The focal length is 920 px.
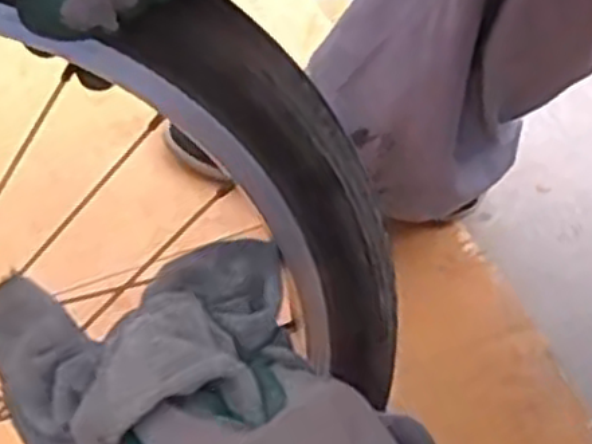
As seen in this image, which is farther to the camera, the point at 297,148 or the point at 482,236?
the point at 482,236

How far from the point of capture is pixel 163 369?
32.1 cm

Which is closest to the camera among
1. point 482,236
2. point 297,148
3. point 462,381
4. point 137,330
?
point 137,330

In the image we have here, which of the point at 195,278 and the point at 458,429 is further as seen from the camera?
the point at 458,429

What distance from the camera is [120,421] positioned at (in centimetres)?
31.1

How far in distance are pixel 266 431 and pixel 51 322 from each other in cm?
10.9

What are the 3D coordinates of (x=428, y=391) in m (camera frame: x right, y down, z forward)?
(0.096, 0.123, 0.679)

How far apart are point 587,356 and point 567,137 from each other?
20.7cm

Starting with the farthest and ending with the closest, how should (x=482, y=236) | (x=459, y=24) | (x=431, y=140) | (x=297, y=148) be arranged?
1. (x=482, y=236)
2. (x=431, y=140)
3. (x=459, y=24)
4. (x=297, y=148)

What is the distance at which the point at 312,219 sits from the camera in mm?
392

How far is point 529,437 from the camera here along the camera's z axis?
66.6 centimetres

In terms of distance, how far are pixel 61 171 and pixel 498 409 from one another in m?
0.381

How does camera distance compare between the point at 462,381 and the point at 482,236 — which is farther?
the point at 482,236

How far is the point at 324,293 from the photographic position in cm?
40.8

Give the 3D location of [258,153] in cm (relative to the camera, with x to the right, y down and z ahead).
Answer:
(-1.5, -2.7, 36.9)

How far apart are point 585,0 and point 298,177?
201mm

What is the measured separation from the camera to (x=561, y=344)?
2.344 ft

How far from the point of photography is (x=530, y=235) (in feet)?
2.526

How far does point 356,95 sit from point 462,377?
0.223 metres

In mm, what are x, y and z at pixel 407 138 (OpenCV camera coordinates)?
(73, -55, 614)

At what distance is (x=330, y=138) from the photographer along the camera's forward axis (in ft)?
1.253

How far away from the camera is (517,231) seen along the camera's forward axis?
2.523 ft

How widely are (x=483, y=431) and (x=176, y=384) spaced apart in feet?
1.320
